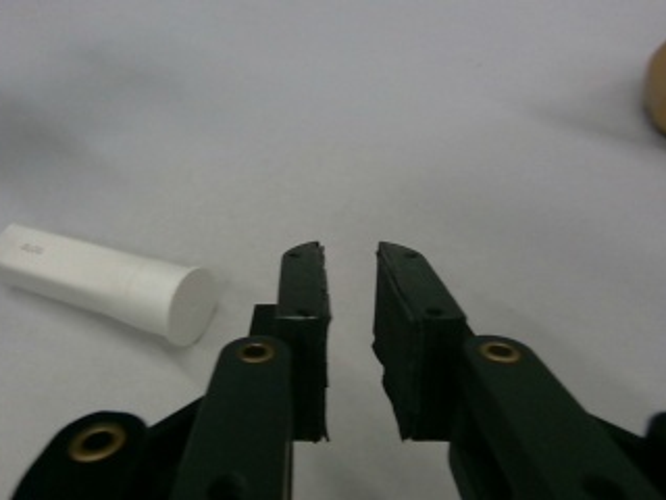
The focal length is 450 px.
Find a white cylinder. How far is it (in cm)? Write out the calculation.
Pixel: (142, 290)
Edges: (88, 308), (110, 247)
Apparent span = √((110 - 88)² + (308 - 247)²) = 65 px
Real span ≈ 2.2 cm
Distance from the camera = focal length · real span / apparent span = 450 · 2.2 / 65 = 15.2 cm
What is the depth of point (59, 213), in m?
0.206
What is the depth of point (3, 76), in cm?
30.1
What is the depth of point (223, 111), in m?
0.241
